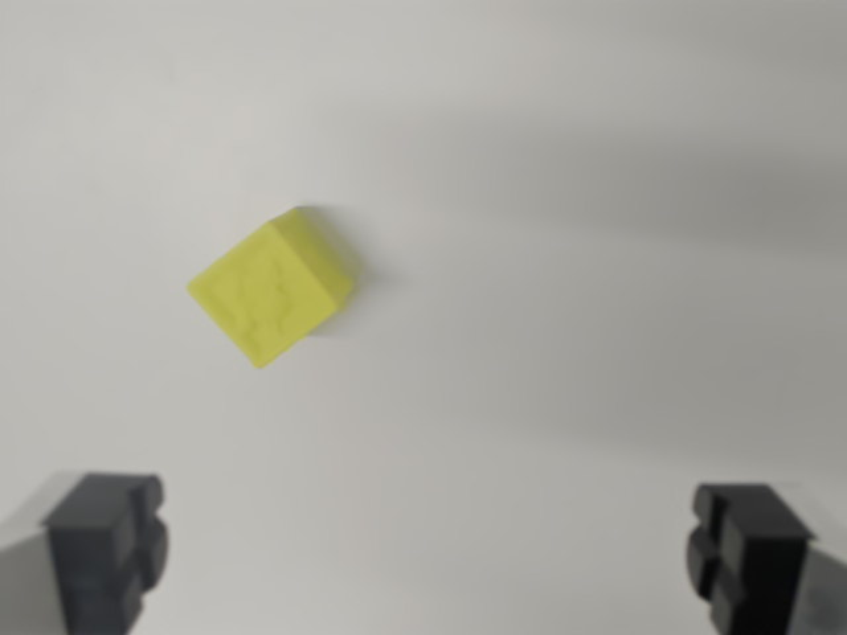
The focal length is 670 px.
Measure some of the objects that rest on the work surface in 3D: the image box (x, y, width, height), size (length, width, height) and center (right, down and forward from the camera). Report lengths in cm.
yellow cube: [188, 209, 165, 159]; [5.9, 5.4, 5.2]; [-7.5, -1.9, 35.3] cm

